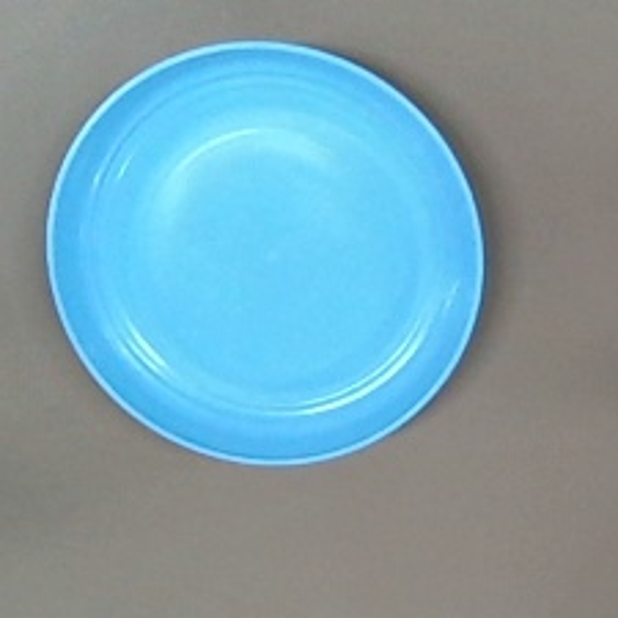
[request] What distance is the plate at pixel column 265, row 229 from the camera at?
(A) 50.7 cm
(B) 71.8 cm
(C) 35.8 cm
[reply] (A) 50.7 cm
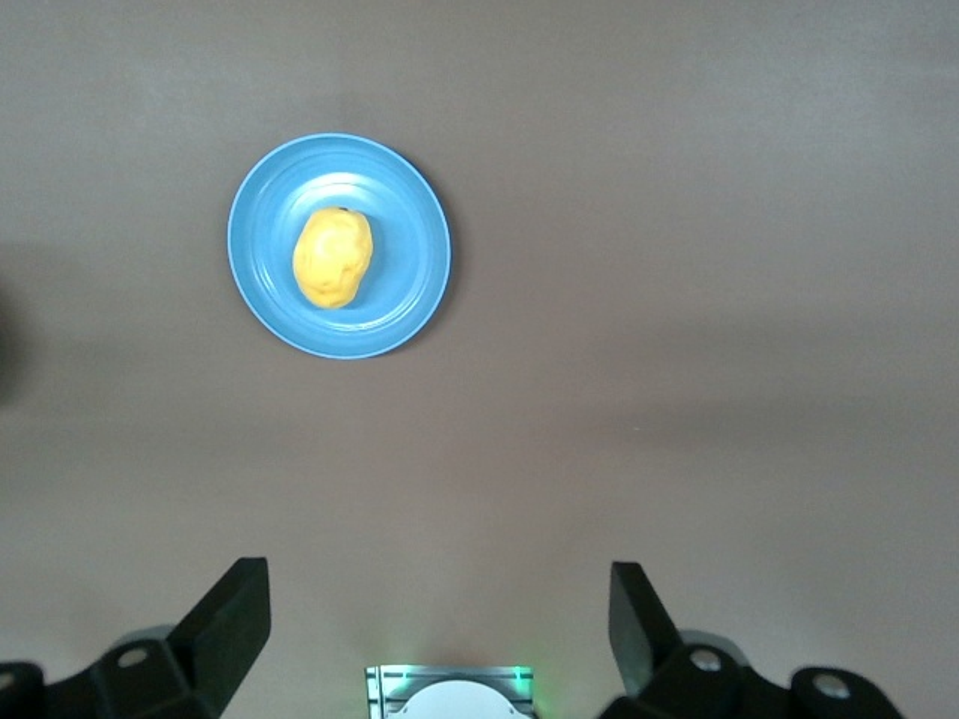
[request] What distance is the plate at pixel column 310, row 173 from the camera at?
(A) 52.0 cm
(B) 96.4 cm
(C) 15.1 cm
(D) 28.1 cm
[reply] (A) 52.0 cm
